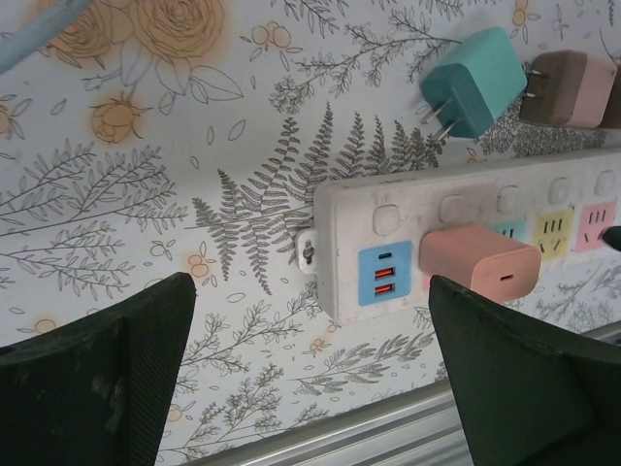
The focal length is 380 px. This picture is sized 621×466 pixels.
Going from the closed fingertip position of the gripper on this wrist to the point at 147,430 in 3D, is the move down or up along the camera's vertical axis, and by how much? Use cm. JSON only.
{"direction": "down", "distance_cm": 3.7}

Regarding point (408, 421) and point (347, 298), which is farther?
point (408, 421)

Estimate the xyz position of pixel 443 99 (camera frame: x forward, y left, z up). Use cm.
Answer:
(21.1, -7.7, 7.5)

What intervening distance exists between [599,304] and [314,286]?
285 mm

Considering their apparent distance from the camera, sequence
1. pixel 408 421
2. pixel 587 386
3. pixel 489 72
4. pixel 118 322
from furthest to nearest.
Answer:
pixel 408 421 → pixel 489 72 → pixel 118 322 → pixel 587 386

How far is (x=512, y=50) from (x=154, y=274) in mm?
226

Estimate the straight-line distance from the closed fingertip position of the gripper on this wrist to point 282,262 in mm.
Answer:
74

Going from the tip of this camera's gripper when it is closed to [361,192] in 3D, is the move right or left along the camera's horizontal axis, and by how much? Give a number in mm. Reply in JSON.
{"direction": "right", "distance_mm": 26}

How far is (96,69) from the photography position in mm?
164

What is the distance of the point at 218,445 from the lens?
0.24m

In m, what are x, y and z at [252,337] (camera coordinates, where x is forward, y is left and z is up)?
(0.230, 0.033, -0.063)

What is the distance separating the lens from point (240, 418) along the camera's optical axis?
9.62 inches

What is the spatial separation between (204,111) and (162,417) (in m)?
0.13

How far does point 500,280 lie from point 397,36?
0.14m

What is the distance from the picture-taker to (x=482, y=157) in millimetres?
249

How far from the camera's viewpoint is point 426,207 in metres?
0.21

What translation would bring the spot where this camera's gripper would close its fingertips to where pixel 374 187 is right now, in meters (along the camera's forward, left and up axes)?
(0.045, -0.033, 0.042)

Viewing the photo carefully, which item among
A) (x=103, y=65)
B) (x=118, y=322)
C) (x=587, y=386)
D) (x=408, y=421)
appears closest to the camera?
(x=587, y=386)

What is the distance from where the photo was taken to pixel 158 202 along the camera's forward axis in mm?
189

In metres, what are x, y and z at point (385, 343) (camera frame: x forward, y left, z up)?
(0.267, -0.056, -0.077)

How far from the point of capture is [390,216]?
201mm

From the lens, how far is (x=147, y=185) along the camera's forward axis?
0.607 feet

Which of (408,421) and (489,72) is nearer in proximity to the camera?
(489,72)

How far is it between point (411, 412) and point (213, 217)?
0.735 feet

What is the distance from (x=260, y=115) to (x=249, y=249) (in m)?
0.07

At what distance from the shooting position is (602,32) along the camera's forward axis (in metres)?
0.25

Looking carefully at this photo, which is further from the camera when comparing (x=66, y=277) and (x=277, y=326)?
(x=277, y=326)
